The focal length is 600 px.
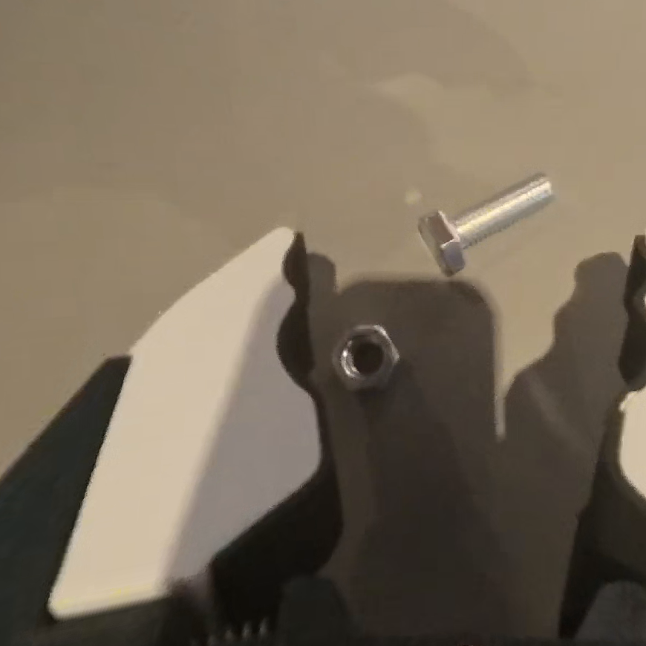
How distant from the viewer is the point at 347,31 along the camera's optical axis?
0.639 ft

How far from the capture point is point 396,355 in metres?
0.163

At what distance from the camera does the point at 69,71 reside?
22.7cm

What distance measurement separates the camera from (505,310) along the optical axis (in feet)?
0.524

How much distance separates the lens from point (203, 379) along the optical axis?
92 millimetres

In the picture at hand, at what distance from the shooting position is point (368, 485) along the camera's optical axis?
164mm

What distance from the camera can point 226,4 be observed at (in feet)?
0.696

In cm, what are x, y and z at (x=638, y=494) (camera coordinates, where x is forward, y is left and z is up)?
(6.4, -3.7, -2.0)

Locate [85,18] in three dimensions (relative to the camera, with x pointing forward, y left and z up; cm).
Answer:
(23.0, 7.8, 10.8)

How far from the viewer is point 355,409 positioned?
0.169 m

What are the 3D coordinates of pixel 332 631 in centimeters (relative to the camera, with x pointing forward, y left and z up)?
(6.0, -0.2, -2.9)

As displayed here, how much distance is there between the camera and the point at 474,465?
0.155 m
